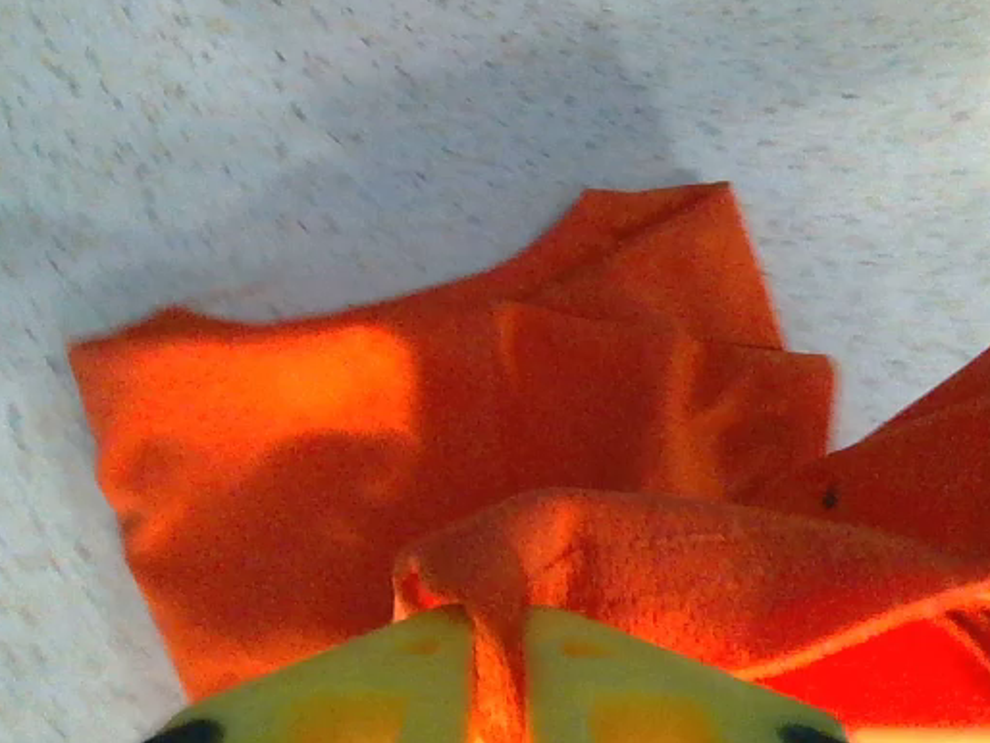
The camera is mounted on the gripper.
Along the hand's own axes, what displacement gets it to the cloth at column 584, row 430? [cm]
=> Right: 2.7cm, down: 5.2cm and forward: 13.8cm.
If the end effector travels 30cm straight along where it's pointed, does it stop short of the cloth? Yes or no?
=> No.
